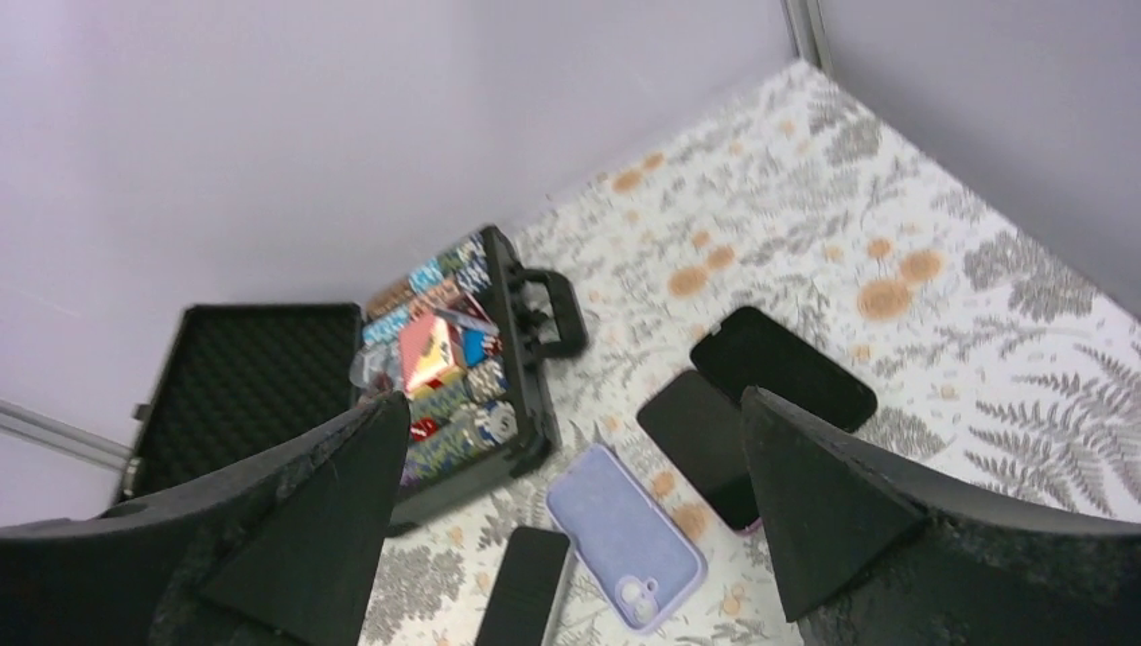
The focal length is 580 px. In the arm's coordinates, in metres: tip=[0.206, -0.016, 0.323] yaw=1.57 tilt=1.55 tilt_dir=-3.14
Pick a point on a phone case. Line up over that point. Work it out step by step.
Phone case: pixel (643, 561)
Spot straight below the gripper: (820, 632)
Gap right in the image ≈ -0.116 m
Gap up in the image ≈ 0.061 m
Image right, in the arm's axes = (cos(yaw), sin(yaw)) = (cos(1.57), sin(1.57)) = (0.001, 1.000)
Image up, in the arm's axes = (-sin(yaw), cos(yaw)) = (-1.000, 0.001)
Move = gap right * image right + gap up * image up = -0.116 * (0.001, 1.000) + 0.061 * (-1.000, 0.001) = (-0.061, -0.116) m
Goal = tip + move = (0.206, -0.016) + (-0.061, -0.116) = (0.145, -0.132) m
Distance to move = sqrt((-0.061)^2 + (-0.116)^2) = 0.131 m
Already lined up (within 0.02 m)? 0.131 >= 0.02, so no
